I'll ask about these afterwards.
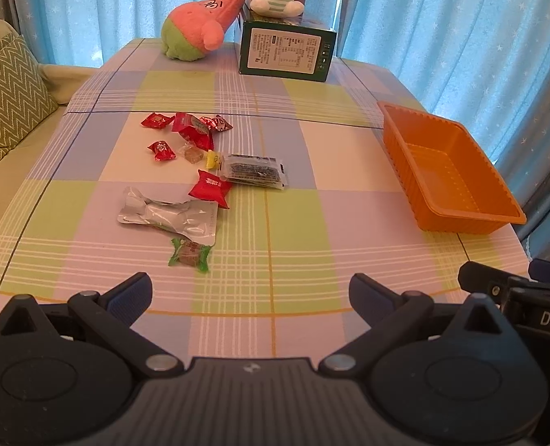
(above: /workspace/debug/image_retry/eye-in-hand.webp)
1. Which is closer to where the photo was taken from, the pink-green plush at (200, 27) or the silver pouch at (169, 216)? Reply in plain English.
Between the pink-green plush at (200, 27) and the silver pouch at (169, 216), the one closer to the camera is the silver pouch.
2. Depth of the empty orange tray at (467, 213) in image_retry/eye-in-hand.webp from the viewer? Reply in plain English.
From where the picture was taken, the empty orange tray at (467, 213) in image_retry/eye-in-hand.webp is about 344 millimeters away.
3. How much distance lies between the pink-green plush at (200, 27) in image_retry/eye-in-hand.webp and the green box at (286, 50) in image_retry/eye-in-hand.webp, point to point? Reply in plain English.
The distance separating the pink-green plush at (200, 27) in image_retry/eye-in-hand.webp and the green box at (286, 50) in image_retry/eye-in-hand.webp is roughly 197 millimeters.
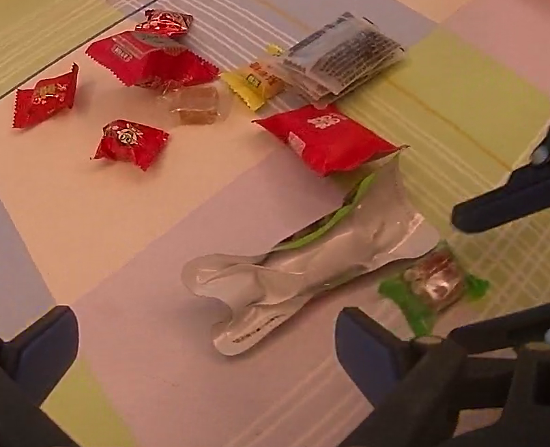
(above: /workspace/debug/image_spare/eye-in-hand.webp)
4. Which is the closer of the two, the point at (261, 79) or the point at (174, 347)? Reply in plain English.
Comparing the point at (261, 79) with the point at (174, 347), the nearer to the camera is the point at (174, 347).
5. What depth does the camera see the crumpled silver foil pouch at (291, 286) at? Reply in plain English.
From where the picture was taken, the crumpled silver foil pouch at (291, 286) is about 212 millimeters away.
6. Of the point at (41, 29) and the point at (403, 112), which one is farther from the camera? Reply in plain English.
Comparing the point at (41, 29) and the point at (403, 112), the more distant object is the point at (41, 29).
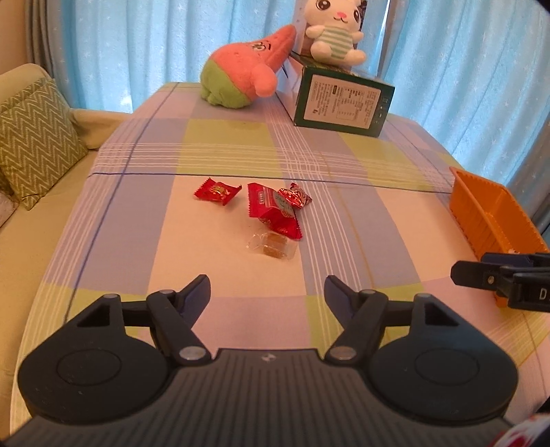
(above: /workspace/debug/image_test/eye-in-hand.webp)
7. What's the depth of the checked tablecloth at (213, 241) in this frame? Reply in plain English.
Looking through the camera, the checked tablecloth at (213, 241) is about 261 millimeters away.
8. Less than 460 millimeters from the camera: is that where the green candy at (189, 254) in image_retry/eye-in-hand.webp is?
yes
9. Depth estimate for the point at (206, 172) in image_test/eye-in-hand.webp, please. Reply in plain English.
Relative to the camera, the point at (206, 172) in image_test/eye-in-hand.webp sits at a depth of 338 millimeters.
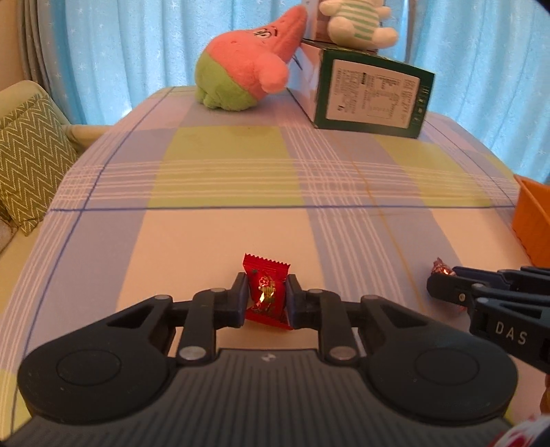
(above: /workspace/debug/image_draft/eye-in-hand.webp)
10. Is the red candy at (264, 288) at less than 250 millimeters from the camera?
yes
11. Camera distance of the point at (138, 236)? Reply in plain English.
Along the camera's viewing axis, the point at (138, 236) is 198 millimeters out.
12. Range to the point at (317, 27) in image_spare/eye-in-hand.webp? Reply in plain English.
The estimated depth of the point at (317, 27) in image_spare/eye-in-hand.webp from the camera is 325 millimeters.
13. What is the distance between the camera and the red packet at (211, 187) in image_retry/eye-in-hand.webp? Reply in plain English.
The camera sees the red packet at (211, 187) in image_retry/eye-in-hand.webp at a depth of 345 millimeters.
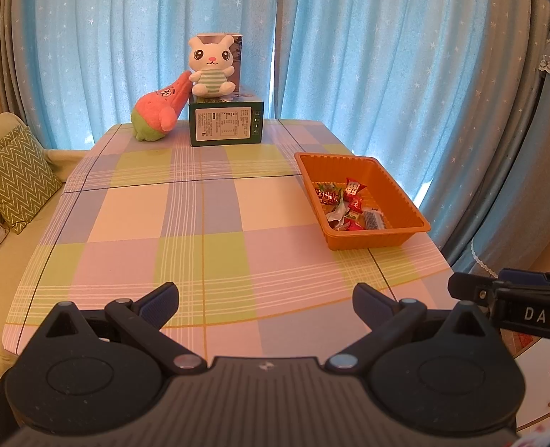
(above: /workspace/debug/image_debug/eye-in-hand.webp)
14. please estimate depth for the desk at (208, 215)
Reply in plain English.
The range from the camera to the desk at (208, 215) is 497 millimeters.
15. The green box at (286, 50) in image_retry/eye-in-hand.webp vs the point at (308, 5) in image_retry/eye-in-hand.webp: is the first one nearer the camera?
yes
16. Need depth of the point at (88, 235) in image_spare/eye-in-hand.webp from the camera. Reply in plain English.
The point at (88, 235) in image_spare/eye-in-hand.webp appears at a camera distance of 250 millimeters.
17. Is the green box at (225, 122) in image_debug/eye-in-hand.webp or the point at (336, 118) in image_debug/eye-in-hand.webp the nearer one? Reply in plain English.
Measured from the camera, the closer of the green box at (225, 122) in image_debug/eye-in-hand.webp and the point at (336, 118) in image_debug/eye-in-hand.webp is the green box at (225, 122) in image_debug/eye-in-hand.webp.
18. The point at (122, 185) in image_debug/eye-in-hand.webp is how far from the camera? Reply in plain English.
The point at (122, 185) in image_debug/eye-in-hand.webp has a depth from the camera of 538 millimeters.
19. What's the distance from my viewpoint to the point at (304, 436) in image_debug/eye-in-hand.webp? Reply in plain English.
The camera is separated from the point at (304, 436) in image_debug/eye-in-hand.webp by 38 millimeters.
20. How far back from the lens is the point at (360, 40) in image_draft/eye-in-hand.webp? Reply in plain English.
The range from the camera to the point at (360, 40) in image_draft/eye-in-hand.webp is 298 millimeters.
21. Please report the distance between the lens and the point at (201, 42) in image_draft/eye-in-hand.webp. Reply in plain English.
Relative to the camera, the point at (201, 42) in image_draft/eye-in-hand.webp sits at a depth of 596 millimeters.
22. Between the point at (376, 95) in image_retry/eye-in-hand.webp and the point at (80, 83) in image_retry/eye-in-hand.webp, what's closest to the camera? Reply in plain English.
Measured from the camera, the closer of the point at (376, 95) in image_retry/eye-in-hand.webp and the point at (80, 83) in image_retry/eye-in-hand.webp is the point at (376, 95) in image_retry/eye-in-hand.webp.
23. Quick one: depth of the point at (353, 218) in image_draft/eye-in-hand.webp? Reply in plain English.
Measured from the camera, the point at (353, 218) in image_draft/eye-in-hand.webp is 231 millimeters away.
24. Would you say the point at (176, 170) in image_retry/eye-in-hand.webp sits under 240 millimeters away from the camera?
no
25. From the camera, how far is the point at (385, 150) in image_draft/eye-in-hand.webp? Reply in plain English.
The z-distance from the camera to the point at (385, 150) in image_draft/eye-in-hand.webp is 337 millimeters.
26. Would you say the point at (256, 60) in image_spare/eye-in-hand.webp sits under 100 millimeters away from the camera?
no
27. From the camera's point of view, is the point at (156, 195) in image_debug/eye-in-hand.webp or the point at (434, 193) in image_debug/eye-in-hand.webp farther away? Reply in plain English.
Checking the point at (434, 193) in image_debug/eye-in-hand.webp against the point at (156, 195) in image_debug/eye-in-hand.webp, the farther from the camera turns out to be the point at (434, 193) in image_debug/eye-in-hand.webp.
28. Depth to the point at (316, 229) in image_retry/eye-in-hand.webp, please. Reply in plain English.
From where the picture was taken, the point at (316, 229) in image_retry/eye-in-hand.webp is about 368 millimeters away.
